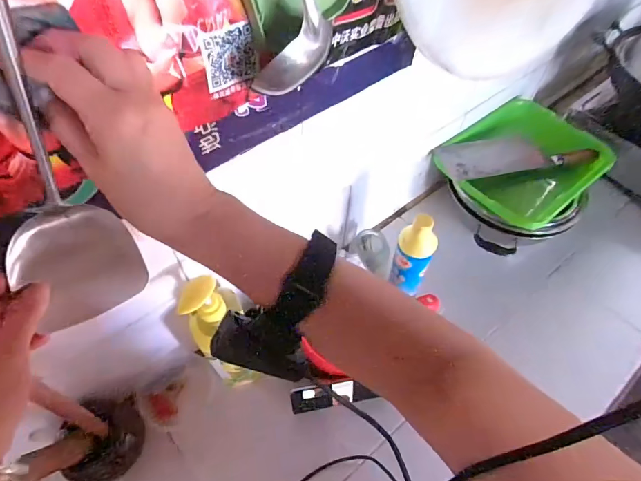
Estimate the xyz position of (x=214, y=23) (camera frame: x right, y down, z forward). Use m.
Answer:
(-0.085, -0.173, 0.324)

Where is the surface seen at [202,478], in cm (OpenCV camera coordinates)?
(-17.5, 35.3, 60.1)

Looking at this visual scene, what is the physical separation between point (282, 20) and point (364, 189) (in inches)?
16.18

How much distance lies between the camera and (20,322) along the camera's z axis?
0.941 feet

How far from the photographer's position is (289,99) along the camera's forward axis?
1.466 ft

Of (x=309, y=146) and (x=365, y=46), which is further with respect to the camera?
(x=309, y=146)

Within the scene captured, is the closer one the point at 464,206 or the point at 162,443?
the point at 162,443

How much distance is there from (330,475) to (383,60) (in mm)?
585

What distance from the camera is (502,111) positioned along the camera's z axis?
86.3 cm

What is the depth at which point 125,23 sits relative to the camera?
288 millimetres

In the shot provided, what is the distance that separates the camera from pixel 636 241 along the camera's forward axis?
0.84 metres

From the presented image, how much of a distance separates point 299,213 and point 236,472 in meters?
0.43

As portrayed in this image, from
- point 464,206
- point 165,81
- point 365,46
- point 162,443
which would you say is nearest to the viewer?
point 165,81

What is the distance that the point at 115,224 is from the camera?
34.1 cm

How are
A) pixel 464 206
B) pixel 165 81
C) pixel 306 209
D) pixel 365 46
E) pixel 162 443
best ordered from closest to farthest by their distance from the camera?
1. pixel 165 81
2. pixel 365 46
3. pixel 162 443
4. pixel 306 209
5. pixel 464 206

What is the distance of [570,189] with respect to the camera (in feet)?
2.45

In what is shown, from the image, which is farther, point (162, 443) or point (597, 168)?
point (597, 168)

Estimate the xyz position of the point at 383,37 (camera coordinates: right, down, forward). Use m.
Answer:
(0.073, -0.237, 0.473)

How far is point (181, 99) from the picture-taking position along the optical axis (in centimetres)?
34.8

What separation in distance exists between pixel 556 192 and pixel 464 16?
1.625ft

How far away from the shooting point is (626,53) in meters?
0.85

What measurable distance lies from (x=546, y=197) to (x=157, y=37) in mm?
747

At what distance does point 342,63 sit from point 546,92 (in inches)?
31.82
